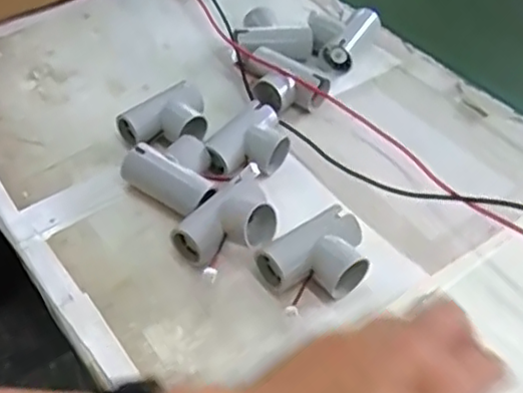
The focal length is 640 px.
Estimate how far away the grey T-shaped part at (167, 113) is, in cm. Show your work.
Endpoints: (116, 118), (204, 109)
Physical span ≈ 7.6 cm
Span in pixels = √((204 − 116)² + (118 − 109)²) = 88 px
Distance from the camera = focal length × physical span / span in pixels = 640 × 7.6 / 88 = 55.3 cm
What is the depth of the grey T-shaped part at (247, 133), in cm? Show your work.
Endpoints: (205, 142), (289, 142)
Physical span ≈ 7.0 cm
Span in pixels = 289 − 205 = 84 px
Distance from the camera = focal length × physical span / span in pixels = 640 × 7.0 / 84 = 53.3 cm
